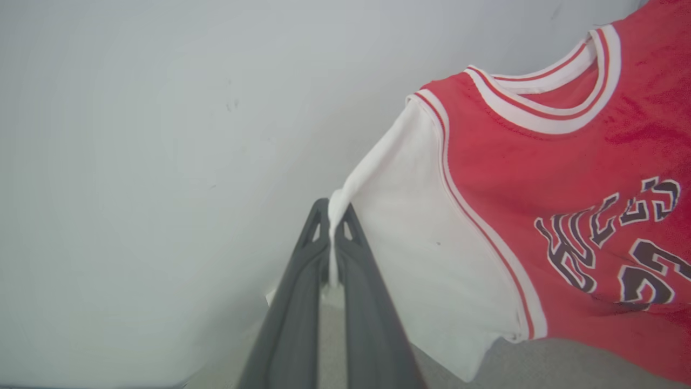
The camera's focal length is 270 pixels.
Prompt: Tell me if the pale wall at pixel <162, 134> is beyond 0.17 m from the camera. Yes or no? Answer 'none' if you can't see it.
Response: yes

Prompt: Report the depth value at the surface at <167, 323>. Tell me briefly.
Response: I'd estimate 0.487 m.

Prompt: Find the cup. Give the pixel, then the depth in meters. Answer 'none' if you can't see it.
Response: none

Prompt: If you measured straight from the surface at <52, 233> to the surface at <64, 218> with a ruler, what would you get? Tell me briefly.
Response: Somewhere around 0.036 m.

